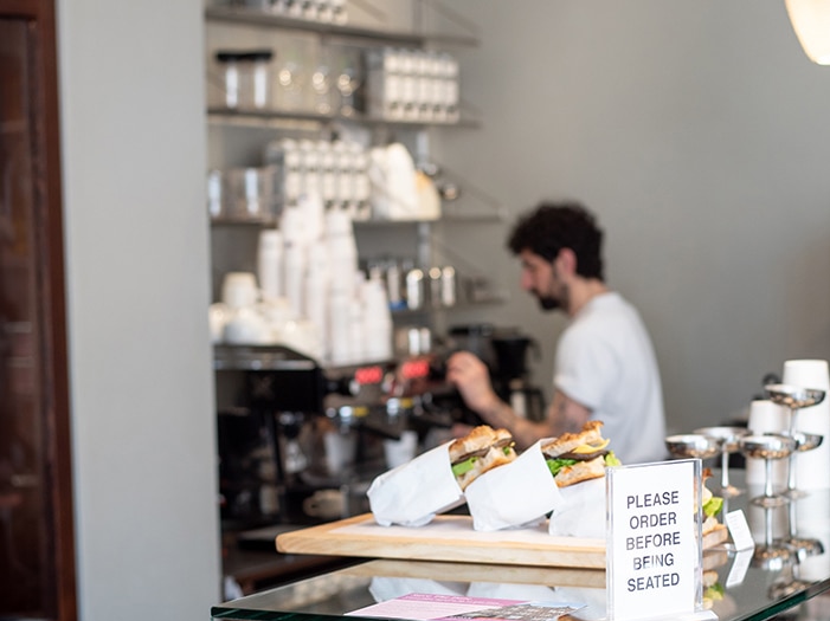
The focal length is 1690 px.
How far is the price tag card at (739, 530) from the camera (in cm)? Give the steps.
Edge pixels: (732, 510), (746, 551)
Actual size: about 5.6 cm
Apparent size = sqrt((746 - 732)^2 + (551 - 510)^2) = 43 px
Depth = focal length * actual size / apparent size = 1690 * 5.6 / 43 = 220.1 cm
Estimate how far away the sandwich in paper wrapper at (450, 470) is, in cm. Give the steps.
Edge pixels: (372, 513), (514, 443)
Actual size: about 20.3 cm
Apparent size = sqrt((514 - 372)^2 + (513 - 443)^2) = 158 px
Depth = focal length * actual size / apparent size = 1690 * 20.3 / 158 = 217.1 cm
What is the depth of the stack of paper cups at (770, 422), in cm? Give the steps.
Edge pixels: (761, 399), (759, 493)
Actual size: about 15.2 cm
Apparent size = sqrt((761 - 759)^2 + (493 - 399)^2) = 94 px
Depth = focal length * actual size / apparent size = 1690 * 15.2 / 94 = 273.3 cm
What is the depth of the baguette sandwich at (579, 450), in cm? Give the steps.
Edge pixels: (547, 467), (607, 442)
Actual size: about 8.2 cm
Apparent size = sqrt((607 - 547)^2 + (467 - 442)^2) = 65 px
Depth = focal length * actual size / apparent size = 1690 * 8.2 / 65 = 213.2 cm
